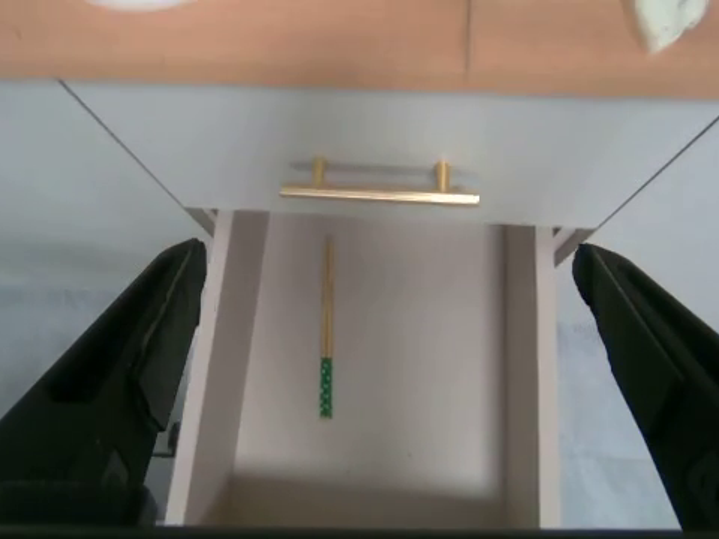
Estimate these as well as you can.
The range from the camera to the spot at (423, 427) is 583 mm.
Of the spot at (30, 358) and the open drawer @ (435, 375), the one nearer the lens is the open drawer @ (435, 375).
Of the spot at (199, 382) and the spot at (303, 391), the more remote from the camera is the spot at (303, 391).
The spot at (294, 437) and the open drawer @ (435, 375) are 187 mm apart.
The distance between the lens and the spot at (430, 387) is 592 mm.
